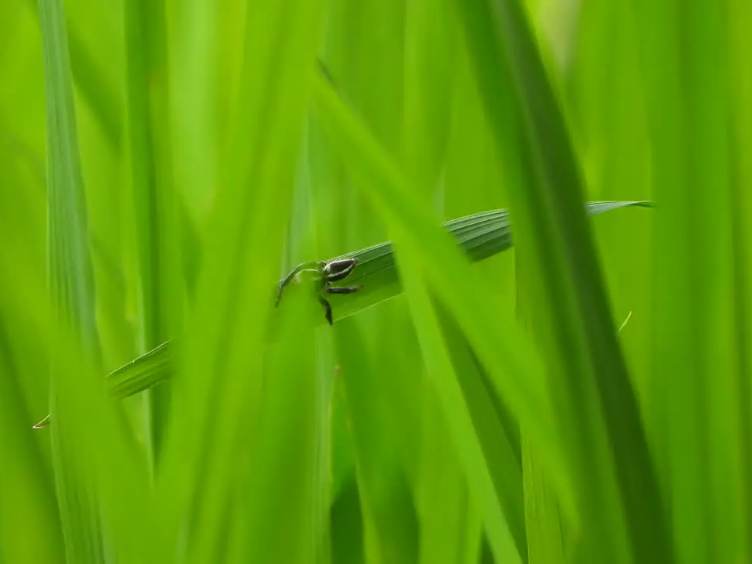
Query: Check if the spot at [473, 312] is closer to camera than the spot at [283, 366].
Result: yes
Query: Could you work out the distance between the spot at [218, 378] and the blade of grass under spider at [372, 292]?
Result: Measured point to point, the spot at [218, 378] and the blade of grass under spider at [372, 292] are 39 mm apart.
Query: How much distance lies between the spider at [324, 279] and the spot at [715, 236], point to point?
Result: The vector from the spider at [324, 279] to the spot at [715, 236] has a length of 51 mm.
